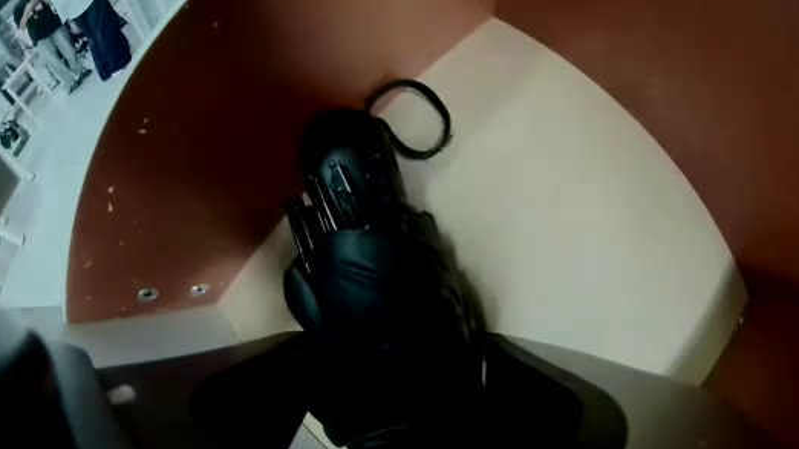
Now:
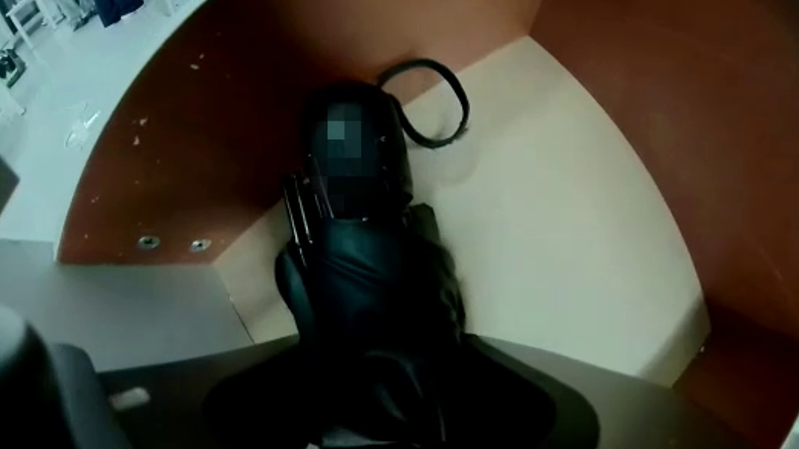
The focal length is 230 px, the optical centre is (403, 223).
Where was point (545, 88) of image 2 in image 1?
[523, 68]
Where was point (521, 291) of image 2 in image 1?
[535, 286]
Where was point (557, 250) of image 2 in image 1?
[568, 236]
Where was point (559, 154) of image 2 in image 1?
[551, 134]
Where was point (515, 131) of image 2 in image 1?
[499, 119]
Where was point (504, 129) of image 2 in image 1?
[488, 120]
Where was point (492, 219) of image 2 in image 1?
[491, 216]
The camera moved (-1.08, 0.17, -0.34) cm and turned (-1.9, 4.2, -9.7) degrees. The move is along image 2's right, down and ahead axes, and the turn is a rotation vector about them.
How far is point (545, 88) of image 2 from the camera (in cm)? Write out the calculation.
Same point in image 1: (523, 68)
Lens distortion: too large to triangulate
Depth ~ 11.6 cm
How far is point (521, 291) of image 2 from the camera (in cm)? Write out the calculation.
Same point in image 1: (535, 286)
Lens distortion: too large to triangulate
Depth ~ 11.4 cm
